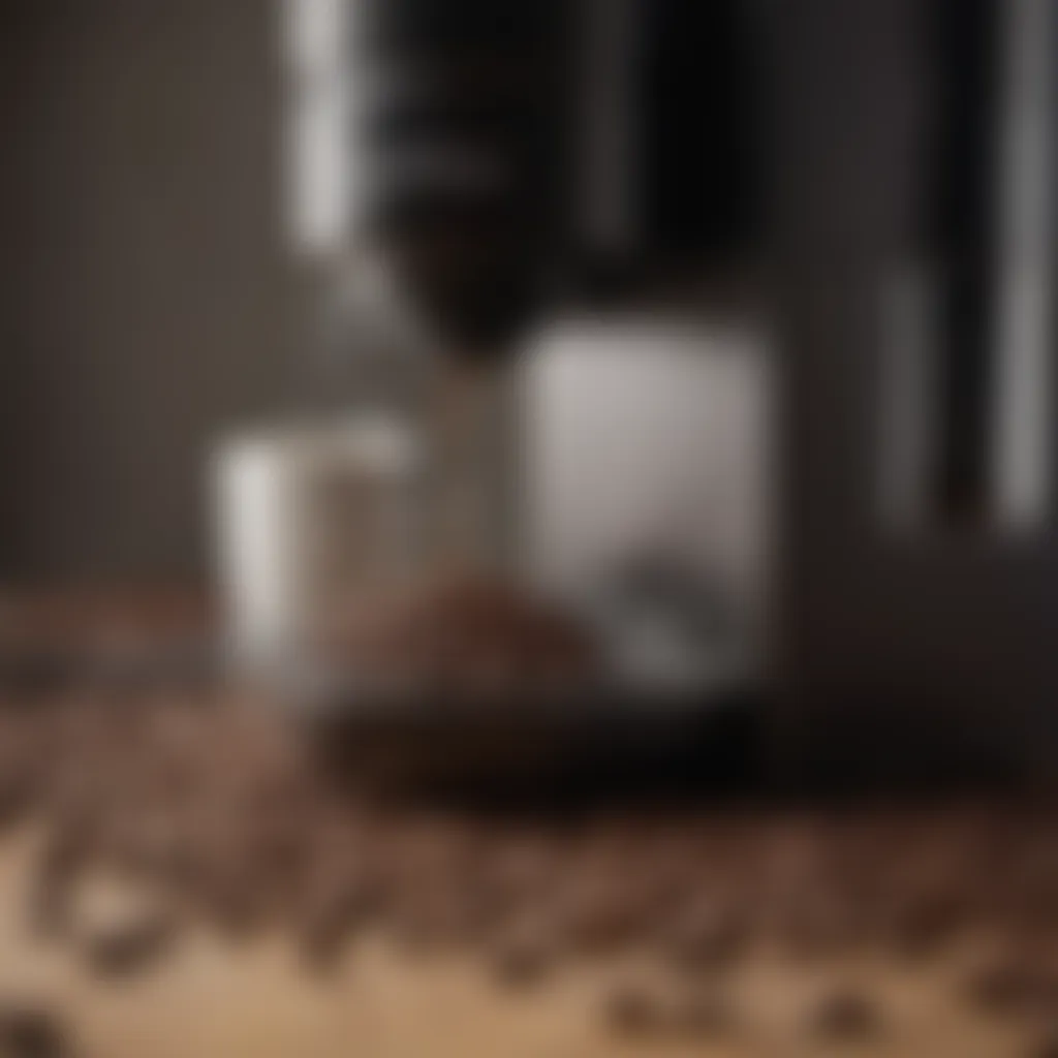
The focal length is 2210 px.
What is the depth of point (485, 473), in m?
0.623
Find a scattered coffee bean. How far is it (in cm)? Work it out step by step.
Location: (129, 943)
Edges: (85, 958), (176, 928)
Size in the image = √((176 − 85)² + (958 − 928)²) = 96 px
Real size ≈ 1.5 cm
Distance = focal length × real size / size in the image = 2210 × 1.5 / 96 = 34.5 cm
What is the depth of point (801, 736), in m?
0.424
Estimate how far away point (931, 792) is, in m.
0.421
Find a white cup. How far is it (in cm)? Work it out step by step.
Location: (312, 526)
Edges: (229, 643), (395, 421)
Size in the image = √((395 − 229)² + (643 − 421)²) = 277 px
Real size ≈ 6.6 cm
Distance = focal length × real size / size in the image = 2210 × 6.6 / 277 = 52.7 cm
